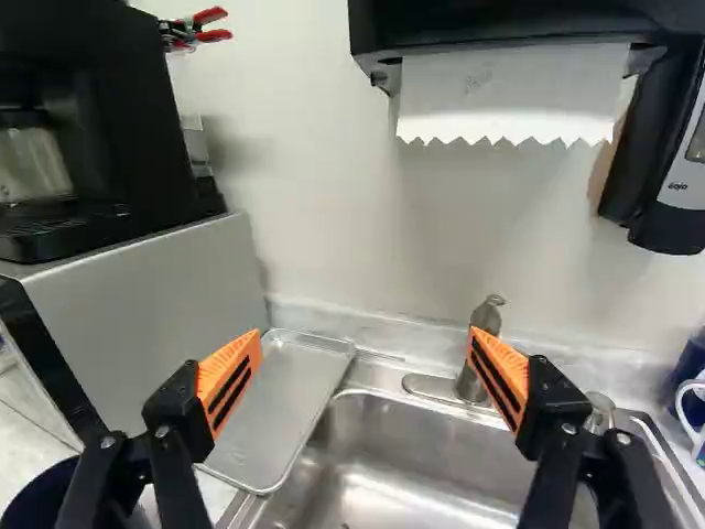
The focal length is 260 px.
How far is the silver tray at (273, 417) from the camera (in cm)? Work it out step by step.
Actual size: about 32.1 cm
Edge pixels: (240, 488), (312, 336)
Size in pixels = sqrt((312 - 240)^2 + (488 - 336)^2) = 168 px
Depth = focal length * actual size / size in pixels = 260 * 32.1 / 168 = 49.7 cm
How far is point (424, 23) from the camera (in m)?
0.224
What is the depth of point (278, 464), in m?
0.391
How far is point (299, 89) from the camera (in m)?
0.474
